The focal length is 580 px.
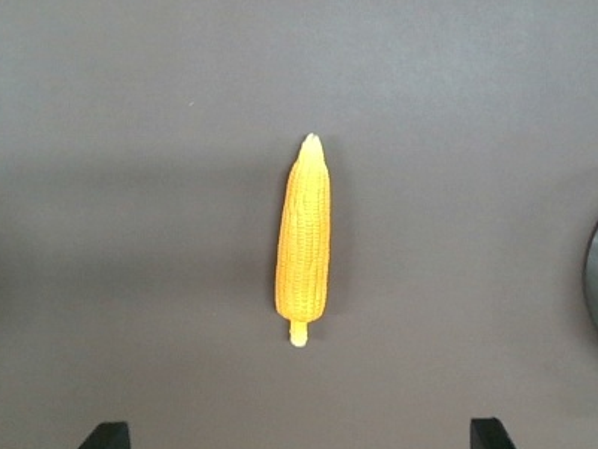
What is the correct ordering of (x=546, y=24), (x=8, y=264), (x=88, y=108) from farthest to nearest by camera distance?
1. (x=8, y=264)
2. (x=88, y=108)
3. (x=546, y=24)

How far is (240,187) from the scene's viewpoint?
0.58 metres

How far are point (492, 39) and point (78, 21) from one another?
1.280ft

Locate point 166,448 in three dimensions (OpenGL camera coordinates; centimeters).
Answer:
(-14.3, -24.3, -64.0)

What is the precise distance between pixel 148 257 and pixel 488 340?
0.36 m

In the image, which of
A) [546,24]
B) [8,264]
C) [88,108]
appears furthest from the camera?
[8,264]

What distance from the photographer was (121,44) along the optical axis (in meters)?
0.55

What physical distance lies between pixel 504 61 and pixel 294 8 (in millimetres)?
206

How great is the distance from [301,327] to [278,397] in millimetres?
97

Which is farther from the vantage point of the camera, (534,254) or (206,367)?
(206,367)

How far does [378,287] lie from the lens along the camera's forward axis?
1.939 ft

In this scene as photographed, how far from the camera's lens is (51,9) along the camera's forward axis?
1.800 ft

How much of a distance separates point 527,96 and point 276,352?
0.36 metres

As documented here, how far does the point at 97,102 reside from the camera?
0.56 meters

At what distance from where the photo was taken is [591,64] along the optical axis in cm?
53.2

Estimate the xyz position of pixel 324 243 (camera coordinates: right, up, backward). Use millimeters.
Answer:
(25, -18, -547)

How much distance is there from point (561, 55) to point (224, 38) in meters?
0.32

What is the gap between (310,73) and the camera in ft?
1.80

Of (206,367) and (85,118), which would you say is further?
(206,367)

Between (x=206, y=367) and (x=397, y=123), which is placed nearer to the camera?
(x=397, y=123)

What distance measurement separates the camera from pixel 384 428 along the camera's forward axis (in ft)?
2.05

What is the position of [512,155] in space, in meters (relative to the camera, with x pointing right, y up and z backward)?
(0.211, 0.068, -0.555)

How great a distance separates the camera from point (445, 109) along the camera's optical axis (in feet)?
1.80
